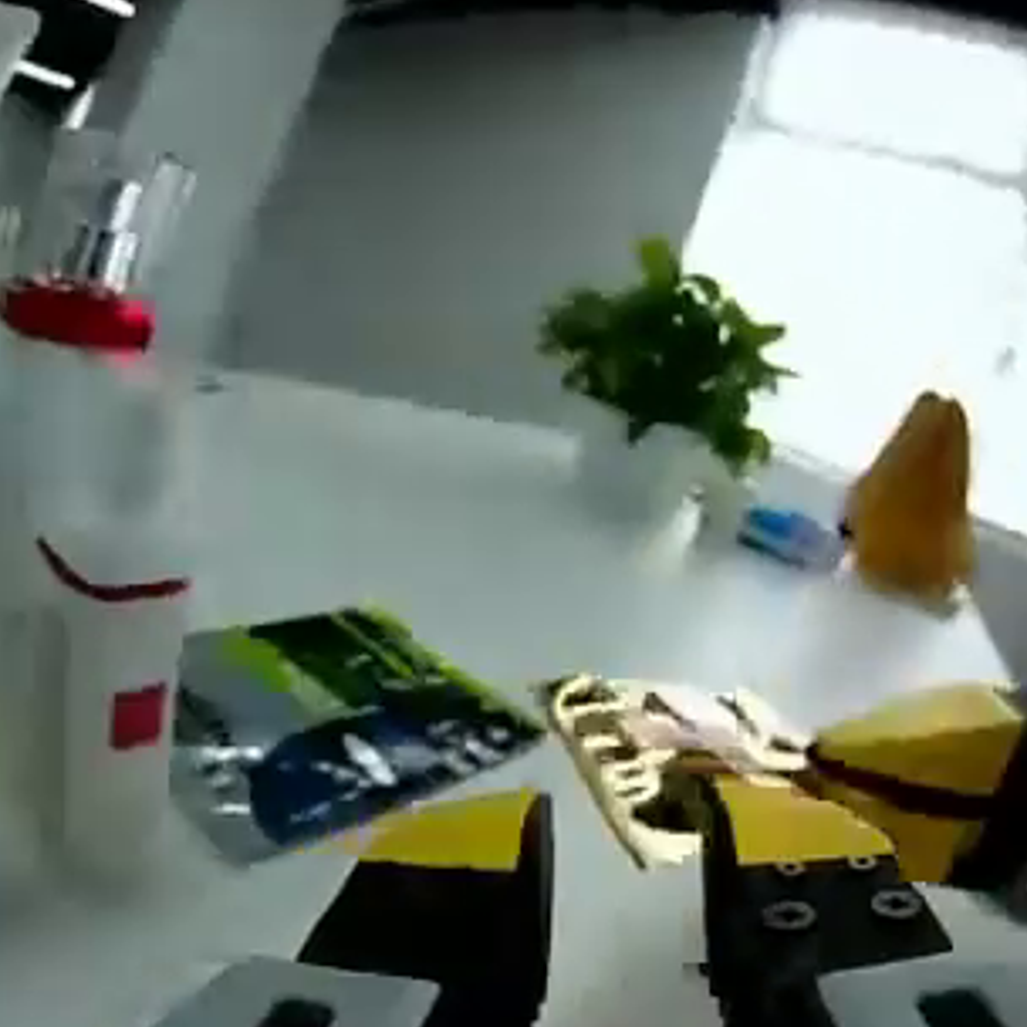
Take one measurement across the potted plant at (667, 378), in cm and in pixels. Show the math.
Real size ≈ 29.0 cm
Endpoints: (623, 289), (715, 473)
Size in pixels = √((715 − 623)² + (473 − 289)²) = 206 px
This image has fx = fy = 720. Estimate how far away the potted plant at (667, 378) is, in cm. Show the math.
Distance = focal length × real size / size in pixels = 720 × 29.0 / 206 = 101.4 cm
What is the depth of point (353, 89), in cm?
322.8
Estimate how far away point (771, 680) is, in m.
0.46
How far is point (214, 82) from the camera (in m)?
2.17
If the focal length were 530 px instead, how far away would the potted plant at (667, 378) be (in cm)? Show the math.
Distance = focal length × real size / size in pixels = 530 × 29.0 / 206 = 74.6 cm
